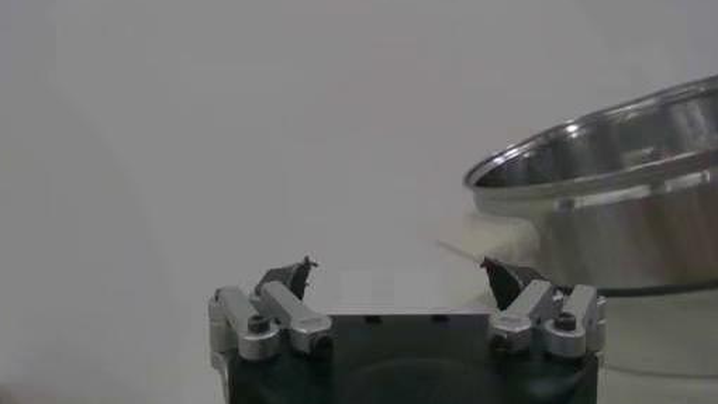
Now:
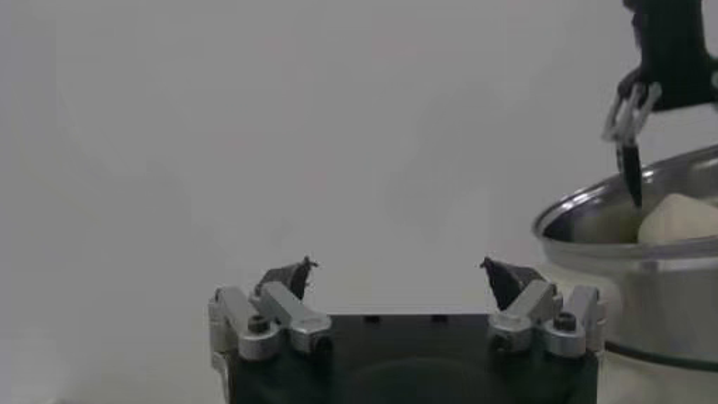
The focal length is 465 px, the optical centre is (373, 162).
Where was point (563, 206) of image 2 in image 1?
[495, 160]
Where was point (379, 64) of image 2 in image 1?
[316, 25]
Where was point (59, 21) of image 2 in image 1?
out of view
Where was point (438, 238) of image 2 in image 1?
[379, 200]
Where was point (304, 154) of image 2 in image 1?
[241, 118]
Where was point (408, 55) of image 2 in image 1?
[346, 17]
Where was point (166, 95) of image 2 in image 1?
[88, 57]
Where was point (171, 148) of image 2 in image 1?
[96, 114]
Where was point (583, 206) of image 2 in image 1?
[513, 160]
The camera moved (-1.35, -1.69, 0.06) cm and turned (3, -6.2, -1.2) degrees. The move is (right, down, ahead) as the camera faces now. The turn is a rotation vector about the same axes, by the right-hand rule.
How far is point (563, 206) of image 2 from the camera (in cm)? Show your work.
Match in image 1: (495, 160)
Lens distortion: small
Corrected for the turn = (495, 160) rotated by (-3, 6.2, 1.2) degrees = (551, 188)
Parallax in y = 188 - 206 = -18 px
Pixels from centre = 188 - 162 = 26 px
Depth = (focal length * move down - pixels from centre * move ahead) / parallax = (465 * (-1.69) - 26 * 0.06) / (-18) = (-785.85 - 1.56) / (-18) = -787.41 / (-18) = 43.7 cm
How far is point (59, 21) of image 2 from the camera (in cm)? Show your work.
Match in image 1: out of view, so can't triangulate
Depth ~ 60.1 cm
